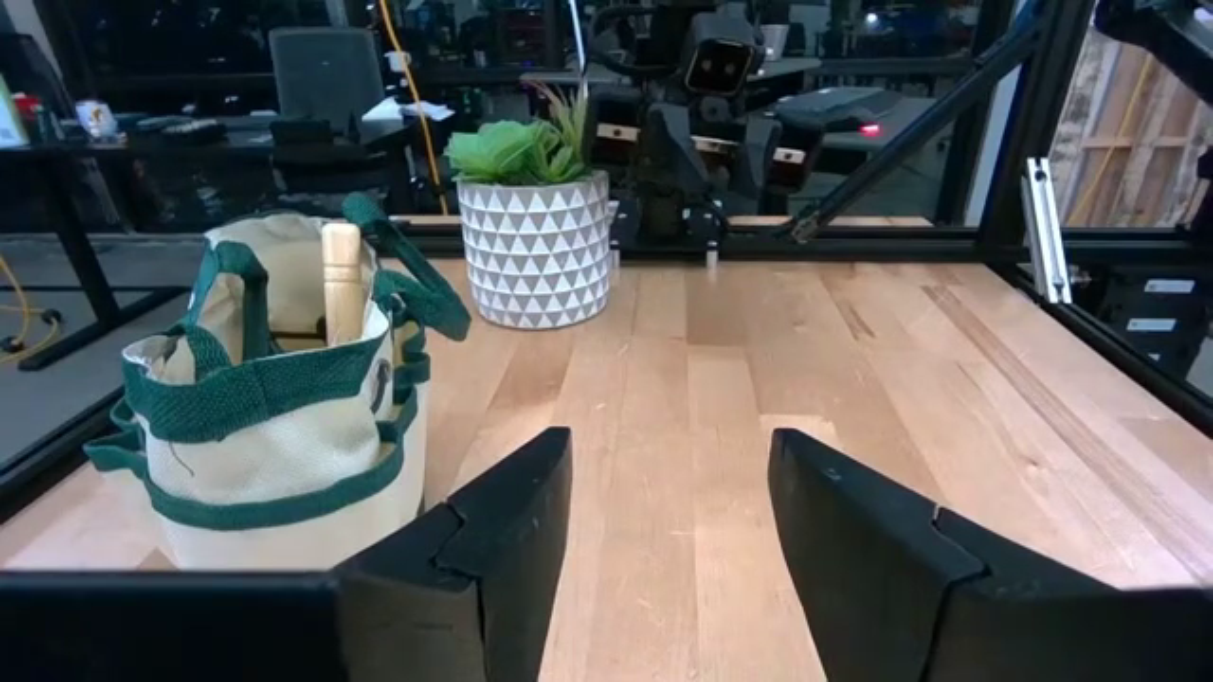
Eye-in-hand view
To place the wooden handle at the white patterned pot at 537,228, which direction across the image would it travel, left or right?
[A] left
[B] right
[B]
The white patterned pot at 537,228 is fixed. To meet it, should the wooden handle go farther from the camera or closer to the camera? Pick one of those two.
[A] closer
[B] farther
[B]
Does the white patterned pot at 537,228 have a width above 200 mm?
[A] No
[B] Yes
[A]
